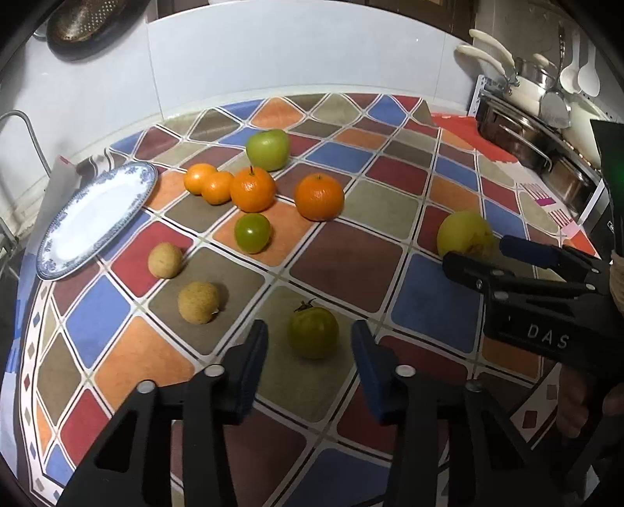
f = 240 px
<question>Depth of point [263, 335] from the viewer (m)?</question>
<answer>0.101 m</answer>
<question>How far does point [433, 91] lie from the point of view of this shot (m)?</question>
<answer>0.399 m</answer>
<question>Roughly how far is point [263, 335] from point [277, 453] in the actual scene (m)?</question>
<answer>0.068 m</answer>
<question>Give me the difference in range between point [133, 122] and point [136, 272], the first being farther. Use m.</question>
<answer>0.122 m</answer>
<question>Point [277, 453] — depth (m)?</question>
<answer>0.096 m</answer>
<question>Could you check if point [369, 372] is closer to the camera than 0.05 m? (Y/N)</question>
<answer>N</answer>
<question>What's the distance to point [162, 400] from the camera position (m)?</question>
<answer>0.060 m</answer>
